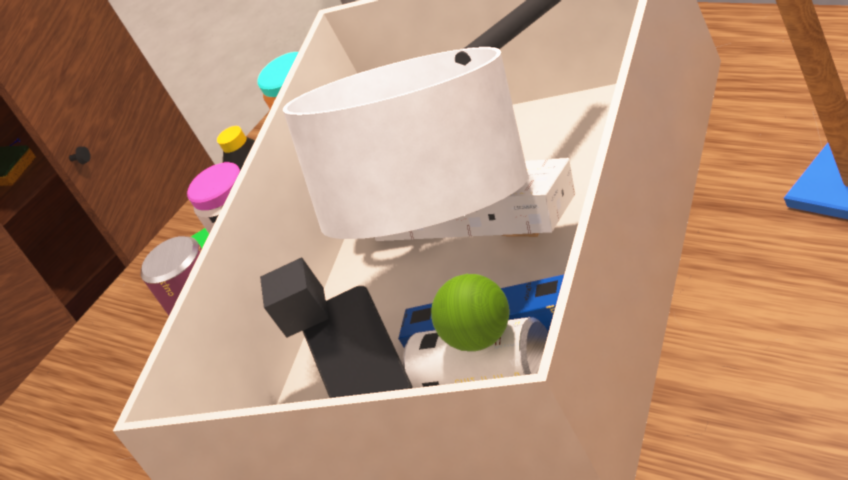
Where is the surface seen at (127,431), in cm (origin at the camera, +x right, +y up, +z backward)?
(-24.9, -16.1, -140.9)

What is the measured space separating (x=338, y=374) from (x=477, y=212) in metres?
0.199

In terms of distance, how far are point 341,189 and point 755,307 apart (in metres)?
0.370

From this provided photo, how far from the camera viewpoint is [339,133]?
1.420 metres

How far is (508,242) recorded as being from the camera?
1.659 meters

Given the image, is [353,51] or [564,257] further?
[353,51]

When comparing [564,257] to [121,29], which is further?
[121,29]

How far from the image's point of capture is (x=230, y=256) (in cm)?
159.2

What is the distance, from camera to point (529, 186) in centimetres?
154.6

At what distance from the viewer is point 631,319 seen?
55.25 inches

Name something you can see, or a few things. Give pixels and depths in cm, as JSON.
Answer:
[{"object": "pot", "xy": [414, 138], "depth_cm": 140.8}, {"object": "block", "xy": [294, 297], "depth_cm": 151.8}]

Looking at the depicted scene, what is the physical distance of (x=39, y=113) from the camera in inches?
98.67

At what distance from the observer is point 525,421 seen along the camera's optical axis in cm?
126.9

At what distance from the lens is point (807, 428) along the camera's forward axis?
1.320 metres

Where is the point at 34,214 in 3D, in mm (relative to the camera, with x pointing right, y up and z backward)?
(-688, 45, -2968)

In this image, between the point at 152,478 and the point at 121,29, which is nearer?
the point at 152,478

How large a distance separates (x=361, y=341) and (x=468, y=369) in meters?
0.113

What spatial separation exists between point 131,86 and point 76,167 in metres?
0.242
